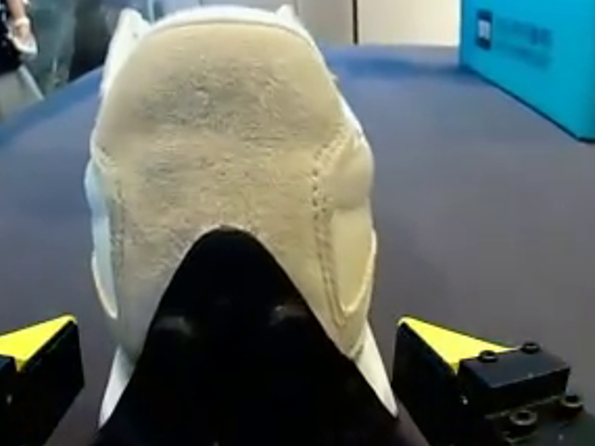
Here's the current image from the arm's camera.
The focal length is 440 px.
Q1. Depth reading at the point at [303, 48]? Answer in centimeters. Tell me briefly.
A1. The point at [303, 48] sits 7.5 cm from the camera.

Q2. Depth reading at the point at [312, 271]? Answer in centimeters. Tell me briefly.
A2. The point at [312, 271] sits 8.3 cm from the camera.

Q3. Depth reading at the point at [213, 207]? Answer in centimeters. Tell me briefly.
A3. The point at [213, 207] sits 7.5 cm from the camera.

Q4. Depth reading at the point at [228, 105]? Answer in centimeters. Tell me briefly.
A4. The point at [228, 105] sits 7.3 cm from the camera.

Q5. Depth reading at the point at [38, 30]? Answer in centimeters. Tell me briefly.
A5. The point at [38, 30] sits 201.4 cm from the camera.

Q6. Depth reading at the point at [328, 23]? Answer in centimeters. Tell me briefly.
A6. The point at [328, 23] sits 184.5 cm from the camera.

